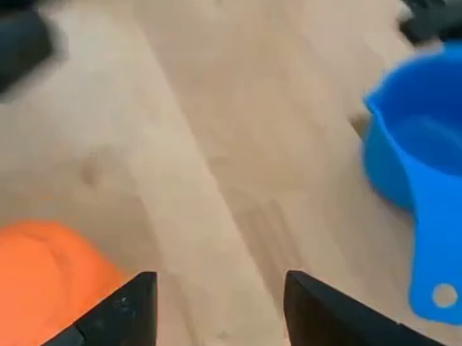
remaining stroke from the jaw tips to the cup @ (x=15, y=309):
9.1 cm
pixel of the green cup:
not found
